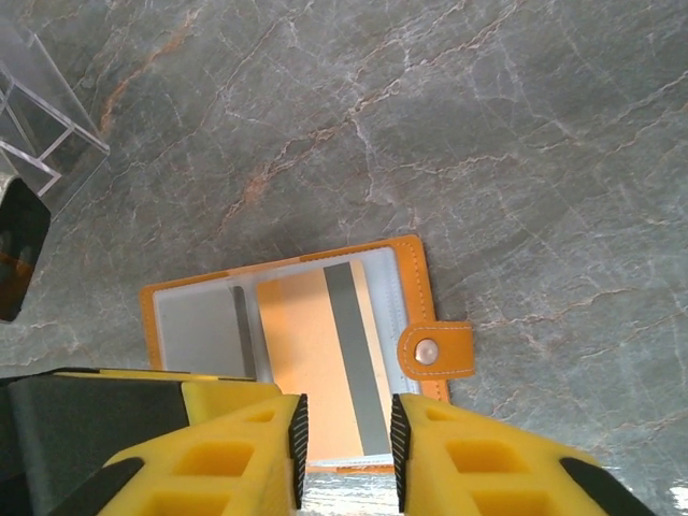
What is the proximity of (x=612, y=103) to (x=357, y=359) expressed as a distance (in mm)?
148

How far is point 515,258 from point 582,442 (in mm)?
78

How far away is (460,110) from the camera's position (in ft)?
0.600

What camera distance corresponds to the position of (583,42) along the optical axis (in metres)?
0.167

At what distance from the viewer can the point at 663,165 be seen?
15.8cm

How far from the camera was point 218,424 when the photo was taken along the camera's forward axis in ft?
0.243

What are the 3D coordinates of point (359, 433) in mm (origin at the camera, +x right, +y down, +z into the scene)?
(5, 81, 189)

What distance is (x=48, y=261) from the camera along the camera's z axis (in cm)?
26.6

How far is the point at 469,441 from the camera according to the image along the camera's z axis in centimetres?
6.9

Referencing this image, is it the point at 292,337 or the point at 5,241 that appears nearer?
the point at 5,241

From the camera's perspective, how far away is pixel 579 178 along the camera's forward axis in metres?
0.168

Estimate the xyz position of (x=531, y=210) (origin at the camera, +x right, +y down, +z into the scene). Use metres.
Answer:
(0.076, -0.018, 0.173)

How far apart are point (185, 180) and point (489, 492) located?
21.8 centimetres

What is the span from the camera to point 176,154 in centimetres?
23.3

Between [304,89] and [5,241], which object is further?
[304,89]

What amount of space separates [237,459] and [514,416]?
0.142 metres

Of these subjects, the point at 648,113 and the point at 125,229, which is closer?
the point at 648,113

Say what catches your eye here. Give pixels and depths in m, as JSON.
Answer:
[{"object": "credit cards", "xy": [323, 323], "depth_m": 0.194}, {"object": "grey card", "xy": [199, 328], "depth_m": 0.217}]
